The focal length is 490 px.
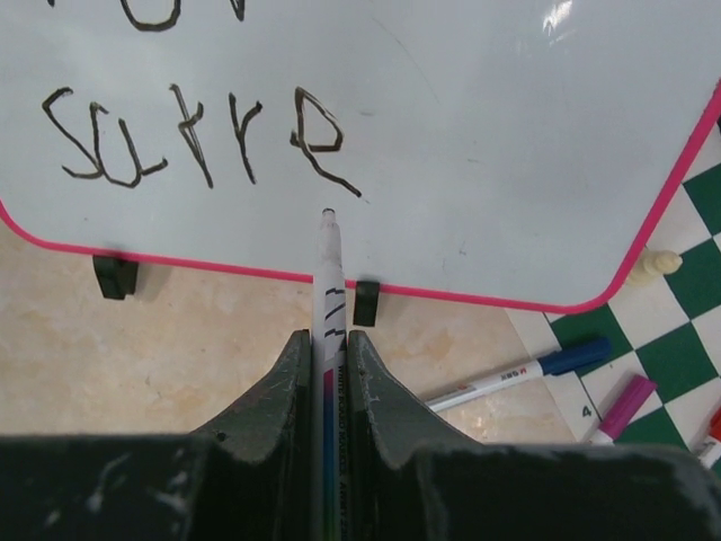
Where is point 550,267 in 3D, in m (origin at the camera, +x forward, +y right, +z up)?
(0.256, 0.099, 0.001)

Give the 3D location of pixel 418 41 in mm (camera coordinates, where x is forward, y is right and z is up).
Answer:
(190, 23, 89)

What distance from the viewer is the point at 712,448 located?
279 mm

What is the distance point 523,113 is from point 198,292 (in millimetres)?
214

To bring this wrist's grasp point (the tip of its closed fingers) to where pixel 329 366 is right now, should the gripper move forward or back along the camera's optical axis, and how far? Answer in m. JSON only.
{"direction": "back", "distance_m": 0.037}

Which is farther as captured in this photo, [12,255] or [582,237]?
[12,255]

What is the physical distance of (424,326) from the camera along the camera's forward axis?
301 millimetres

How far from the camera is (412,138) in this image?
0.218m

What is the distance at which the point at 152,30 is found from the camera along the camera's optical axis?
19.9 centimetres

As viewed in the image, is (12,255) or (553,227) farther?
(12,255)

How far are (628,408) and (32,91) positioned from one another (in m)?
0.355

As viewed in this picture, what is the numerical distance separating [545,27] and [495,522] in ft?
0.638

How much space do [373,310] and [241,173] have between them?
104 mm

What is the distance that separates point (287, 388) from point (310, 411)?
0.036 ft

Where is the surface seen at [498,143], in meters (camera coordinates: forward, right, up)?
(0.215, 0.060, 0.055)

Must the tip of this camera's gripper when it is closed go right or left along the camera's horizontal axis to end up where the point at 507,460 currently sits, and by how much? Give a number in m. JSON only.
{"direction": "right", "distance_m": 0.018}

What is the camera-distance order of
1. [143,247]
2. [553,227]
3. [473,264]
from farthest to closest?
[143,247], [473,264], [553,227]

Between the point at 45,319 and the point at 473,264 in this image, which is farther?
the point at 45,319

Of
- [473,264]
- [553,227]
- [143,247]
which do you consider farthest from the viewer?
[143,247]

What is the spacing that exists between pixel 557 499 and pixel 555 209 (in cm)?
22.1

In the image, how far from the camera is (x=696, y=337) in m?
0.294

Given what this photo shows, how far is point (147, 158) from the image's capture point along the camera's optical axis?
24.0cm

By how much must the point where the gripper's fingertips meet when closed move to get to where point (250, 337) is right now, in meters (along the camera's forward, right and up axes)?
(0.156, -0.061, -0.021)

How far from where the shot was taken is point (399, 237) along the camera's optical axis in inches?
10.02

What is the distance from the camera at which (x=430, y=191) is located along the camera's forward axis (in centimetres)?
23.5

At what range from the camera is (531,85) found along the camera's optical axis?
19.6cm

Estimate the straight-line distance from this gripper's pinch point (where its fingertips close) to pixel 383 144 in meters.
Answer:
0.109
